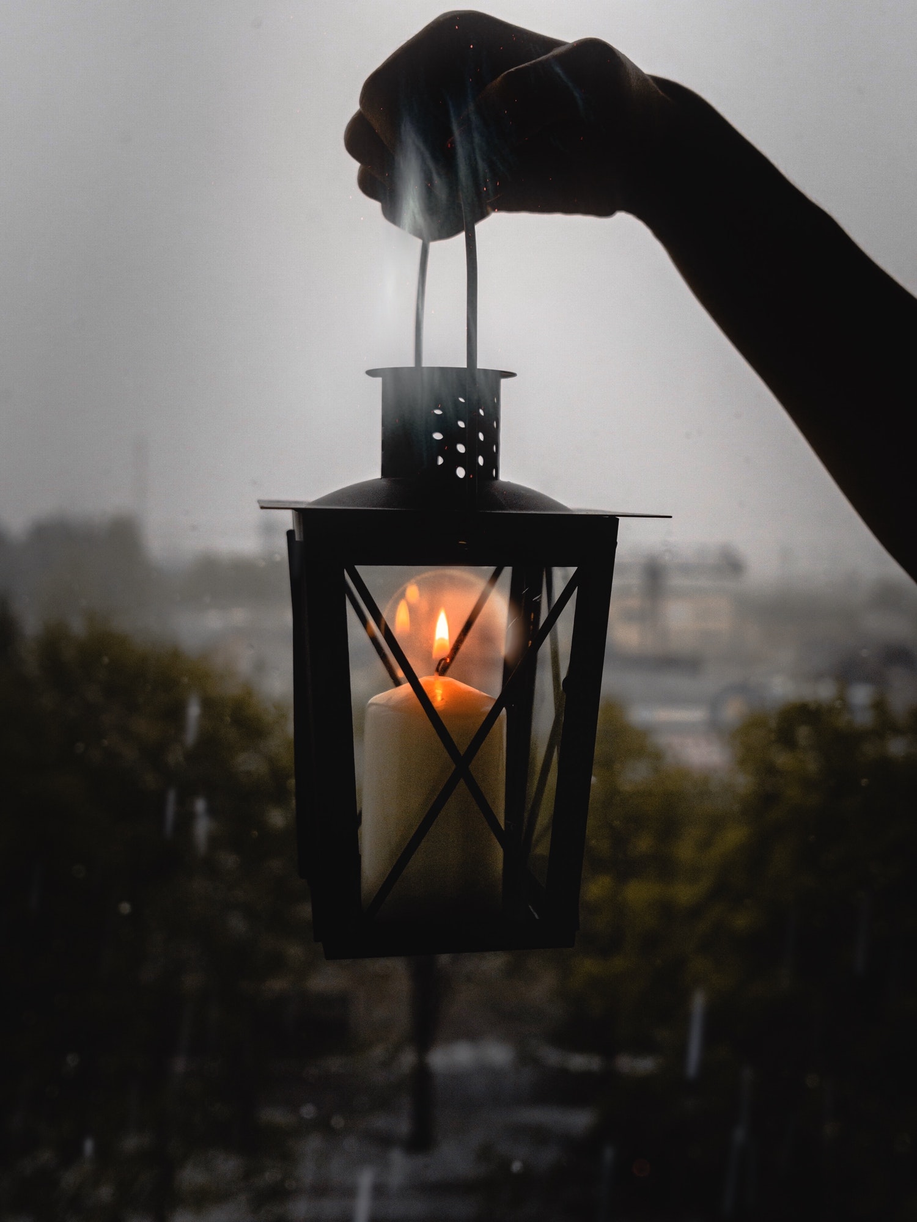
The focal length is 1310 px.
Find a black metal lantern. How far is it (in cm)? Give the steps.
Pixel: (445, 679)
Endpoints: (440, 948), (469, 234)
Apparent size = √((469 - 440)² + (948 - 234)²) = 715 px
Actual size ≈ 25.1 cm
Distance from the camera = focal length × actual size / apparent size = 1310 × 25.1 / 715 = 46.0 cm
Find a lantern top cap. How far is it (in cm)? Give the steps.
Pixel: (433, 369)
Endpoints: (367, 369), (515, 374)
Apparent size = √((515 - 367)² + (374 - 369)²) = 148 px
Actual size ≈ 5.2 cm
Distance from the camera = focal length × actual size / apparent size = 1310 × 5.2 / 148 = 46.0 cm
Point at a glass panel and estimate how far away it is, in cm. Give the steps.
Pixel: (412, 745)
Endpoints: (429, 569), (429, 916)
Apparent size = 916 - 569 = 347 px
Actual size ≈ 12.3 cm
Distance from the camera = focal length × actual size / apparent size = 1310 × 12.3 / 347 = 46.4 cm
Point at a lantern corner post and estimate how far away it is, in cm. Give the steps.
Pixel: (327, 744)
Endpoints: (309, 531), (335, 935)
Apparent size = √((335 - 309)² + (935 - 531)²) = 405 px
Actual size ≈ 14.0 cm
Distance from the camera = focal length × actual size / apparent size = 1310 × 14.0 / 405 = 45.3 cm
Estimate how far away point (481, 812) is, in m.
0.460
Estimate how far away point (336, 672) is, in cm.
45.2
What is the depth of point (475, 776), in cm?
46.2
